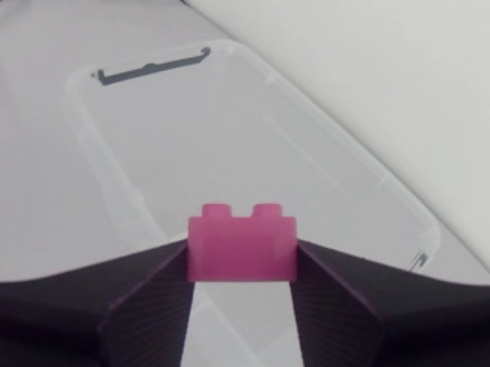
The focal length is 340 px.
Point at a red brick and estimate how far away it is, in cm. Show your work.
Position in the image: (241, 237)
Endpoints: (187, 243), (296, 243)
Size in the image = 296 - 187 = 109 px
True size ~ 3.2 cm
Depth = focal length * true size / size in the image = 340 * 3.2 / 109 = 10.0 cm
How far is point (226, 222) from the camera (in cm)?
10.0
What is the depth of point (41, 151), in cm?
39.7
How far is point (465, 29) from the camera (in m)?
0.378
